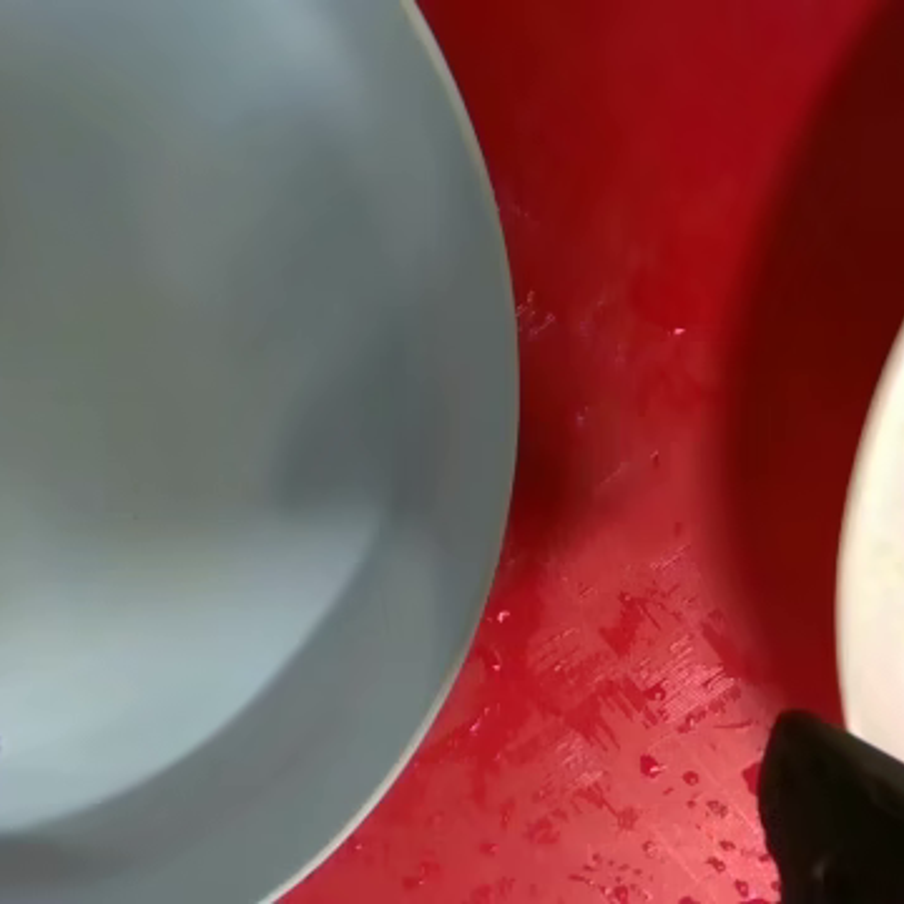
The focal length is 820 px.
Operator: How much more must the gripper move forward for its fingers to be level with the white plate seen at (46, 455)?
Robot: 46 mm from the fingertips.
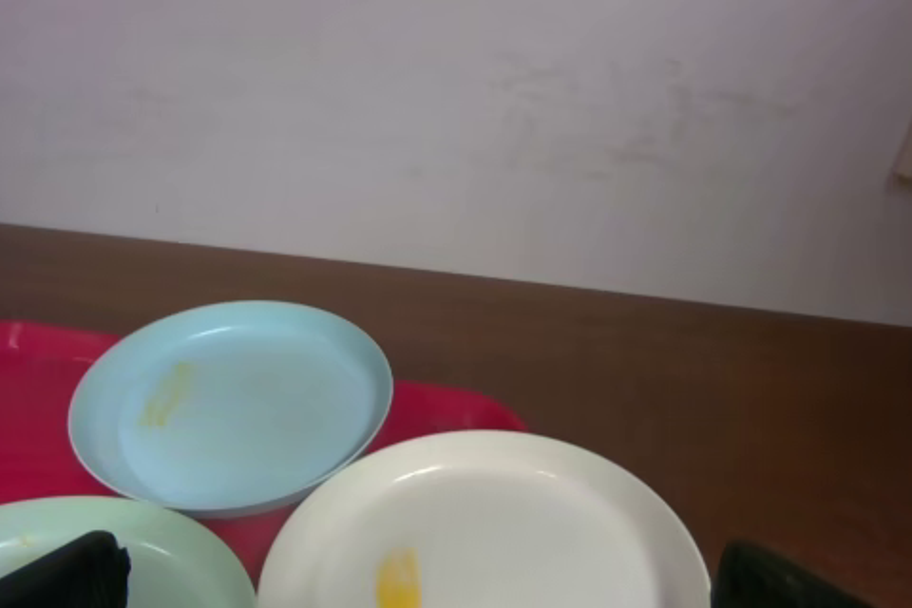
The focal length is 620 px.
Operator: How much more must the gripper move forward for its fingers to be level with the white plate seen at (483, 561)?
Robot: 146 mm from the fingertips.
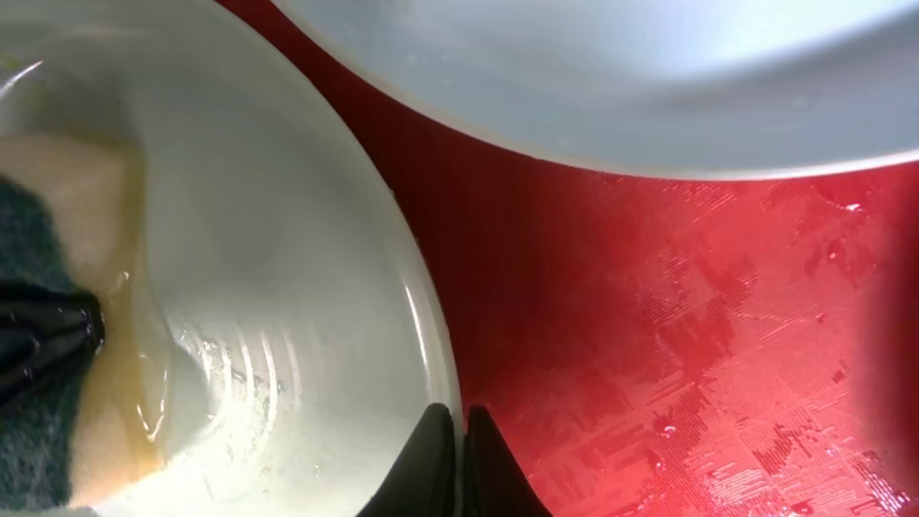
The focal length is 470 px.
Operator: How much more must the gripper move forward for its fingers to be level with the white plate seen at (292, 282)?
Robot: 27 mm from the fingertips.
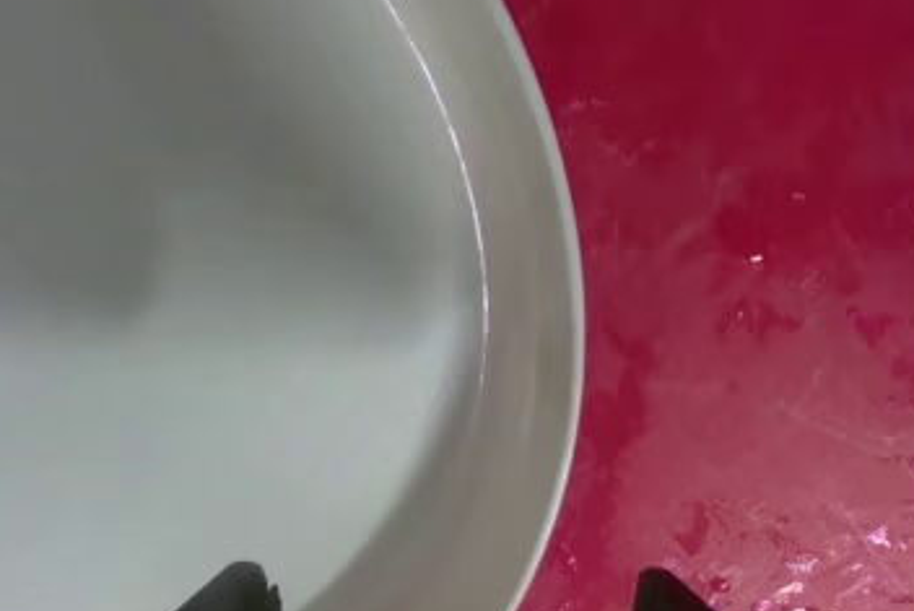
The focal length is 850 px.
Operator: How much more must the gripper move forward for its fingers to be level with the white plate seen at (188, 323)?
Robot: 47 mm from the fingertips.
